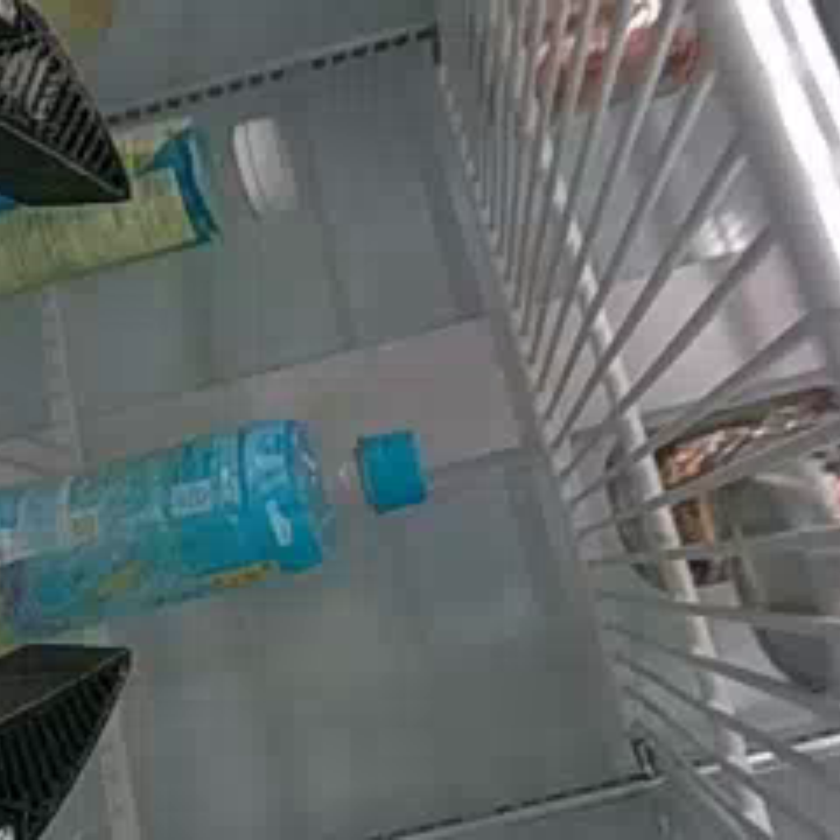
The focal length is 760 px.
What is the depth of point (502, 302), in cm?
47.3
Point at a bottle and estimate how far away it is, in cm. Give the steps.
Location: (141, 533)
Edge pixels: (141, 456), (177, 598)
Span in pixels = √((177 − 141)² + (598 − 456)²) = 146 px
Actual span ≈ 5.6 cm
Depth = focal length × actual span / span in pixels = 760 × 5.6 / 146 = 29.2 cm
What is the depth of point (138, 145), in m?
0.318
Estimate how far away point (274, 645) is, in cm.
45.7
